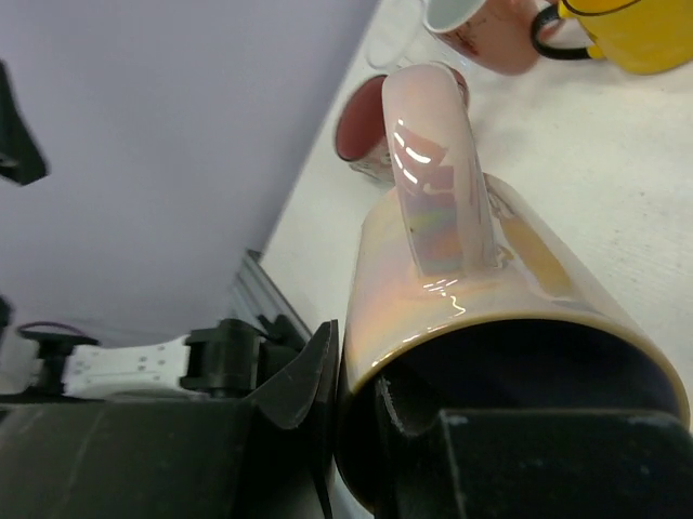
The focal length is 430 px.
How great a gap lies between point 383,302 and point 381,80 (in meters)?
0.339

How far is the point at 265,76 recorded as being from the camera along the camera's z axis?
2.156 feet

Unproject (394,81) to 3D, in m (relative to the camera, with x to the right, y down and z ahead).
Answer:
(0.010, -0.046, 0.105)

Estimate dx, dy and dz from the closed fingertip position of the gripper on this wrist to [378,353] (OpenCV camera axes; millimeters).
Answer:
(6, 1, -56)

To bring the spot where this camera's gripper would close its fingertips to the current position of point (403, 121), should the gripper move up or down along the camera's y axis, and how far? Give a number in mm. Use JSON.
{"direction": "up", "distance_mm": 51}

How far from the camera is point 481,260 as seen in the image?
0.101m

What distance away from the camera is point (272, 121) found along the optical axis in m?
0.693

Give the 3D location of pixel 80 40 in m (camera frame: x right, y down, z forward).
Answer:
(-0.346, -0.285, 0.531)

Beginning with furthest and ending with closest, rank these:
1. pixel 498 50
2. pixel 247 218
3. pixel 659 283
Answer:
pixel 247 218 → pixel 498 50 → pixel 659 283

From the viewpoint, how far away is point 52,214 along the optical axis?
596mm

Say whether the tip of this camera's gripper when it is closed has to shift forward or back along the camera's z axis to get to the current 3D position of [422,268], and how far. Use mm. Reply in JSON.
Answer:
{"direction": "back", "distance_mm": 45}

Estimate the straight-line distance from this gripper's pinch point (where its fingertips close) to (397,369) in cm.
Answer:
5.8

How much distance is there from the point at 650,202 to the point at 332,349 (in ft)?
0.982

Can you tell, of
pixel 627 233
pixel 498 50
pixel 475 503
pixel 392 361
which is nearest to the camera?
pixel 475 503

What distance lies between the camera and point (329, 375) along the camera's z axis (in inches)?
3.67

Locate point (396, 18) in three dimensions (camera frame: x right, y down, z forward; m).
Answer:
(0.060, -0.357, 0.608)

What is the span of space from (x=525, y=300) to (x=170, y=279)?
72.5 cm

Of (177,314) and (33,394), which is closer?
(33,394)

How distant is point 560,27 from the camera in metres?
0.358

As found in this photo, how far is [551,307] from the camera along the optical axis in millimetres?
88

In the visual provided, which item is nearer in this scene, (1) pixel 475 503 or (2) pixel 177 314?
(1) pixel 475 503

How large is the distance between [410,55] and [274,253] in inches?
15.49

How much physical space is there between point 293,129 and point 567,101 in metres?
0.459

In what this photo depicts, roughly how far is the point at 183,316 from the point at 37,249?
24.7 cm

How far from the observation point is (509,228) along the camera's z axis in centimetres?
11.9

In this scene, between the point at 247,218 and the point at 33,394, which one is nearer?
the point at 33,394

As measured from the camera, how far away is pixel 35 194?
57.6 centimetres
